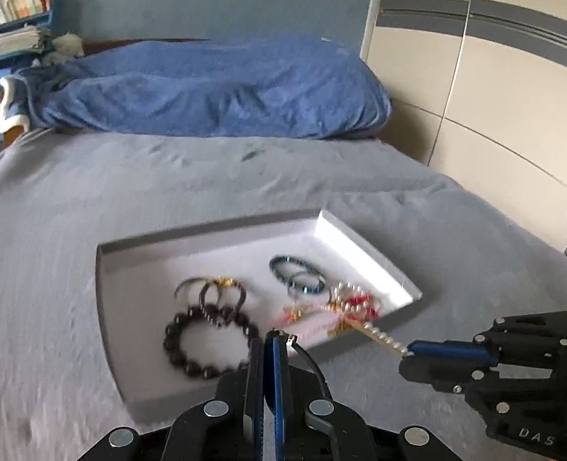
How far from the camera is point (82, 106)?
73.5 cm

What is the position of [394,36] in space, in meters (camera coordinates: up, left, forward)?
(1.273, -0.711, 1.603)

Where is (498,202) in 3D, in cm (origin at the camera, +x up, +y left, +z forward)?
(16.6, -99.6, 117.5)

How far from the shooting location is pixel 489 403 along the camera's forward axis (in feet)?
0.353

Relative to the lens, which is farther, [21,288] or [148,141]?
[148,141]

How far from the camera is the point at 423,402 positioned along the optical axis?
0.212 metres

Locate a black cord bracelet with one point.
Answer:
(309, 360)

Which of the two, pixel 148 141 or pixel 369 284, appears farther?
pixel 148 141

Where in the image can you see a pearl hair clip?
(379, 338)

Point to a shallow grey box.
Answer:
(110, 293)

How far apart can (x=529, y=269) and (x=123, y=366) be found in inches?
26.88

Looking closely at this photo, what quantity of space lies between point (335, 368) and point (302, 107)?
3.076ft

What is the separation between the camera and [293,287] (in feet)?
1.041

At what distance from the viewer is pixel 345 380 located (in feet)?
0.744

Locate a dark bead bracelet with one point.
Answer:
[189,343]

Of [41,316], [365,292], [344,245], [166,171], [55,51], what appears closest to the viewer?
[41,316]

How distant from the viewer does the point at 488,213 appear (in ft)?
2.222

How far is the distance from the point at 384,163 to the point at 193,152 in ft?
1.784

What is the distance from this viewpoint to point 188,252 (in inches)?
13.22

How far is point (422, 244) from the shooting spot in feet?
1.530

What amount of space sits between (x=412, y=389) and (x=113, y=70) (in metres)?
1.278
